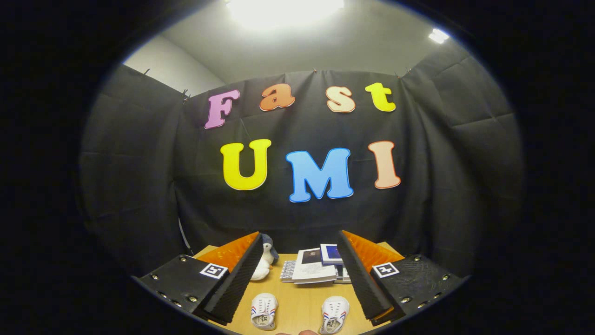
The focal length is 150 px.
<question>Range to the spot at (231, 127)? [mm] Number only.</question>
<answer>872</answer>
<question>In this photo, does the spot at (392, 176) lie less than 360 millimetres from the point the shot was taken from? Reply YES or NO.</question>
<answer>NO</answer>
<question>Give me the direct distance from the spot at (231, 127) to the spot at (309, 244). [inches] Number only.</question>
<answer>37.0</answer>
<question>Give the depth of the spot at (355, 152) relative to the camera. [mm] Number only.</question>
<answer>757</answer>
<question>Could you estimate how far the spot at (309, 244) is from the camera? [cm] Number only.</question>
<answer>76.0</answer>
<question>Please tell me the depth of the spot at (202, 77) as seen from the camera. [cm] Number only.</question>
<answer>130.4</answer>
